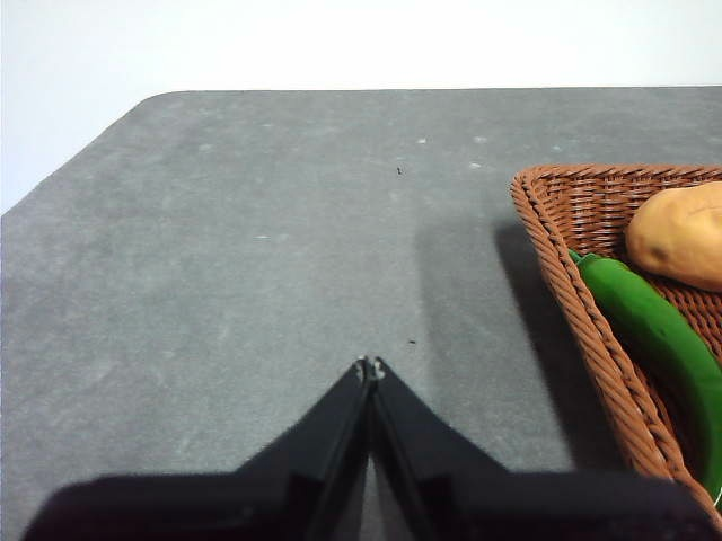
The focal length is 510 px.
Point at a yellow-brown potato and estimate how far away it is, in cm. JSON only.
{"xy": [675, 230], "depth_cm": 30.4}
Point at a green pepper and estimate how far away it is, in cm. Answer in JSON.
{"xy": [645, 321], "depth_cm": 26.0}
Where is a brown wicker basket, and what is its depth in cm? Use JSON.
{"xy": [578, 207], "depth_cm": 35.8}
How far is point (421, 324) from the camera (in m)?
0.315
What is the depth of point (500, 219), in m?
0.420
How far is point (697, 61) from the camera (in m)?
0.717
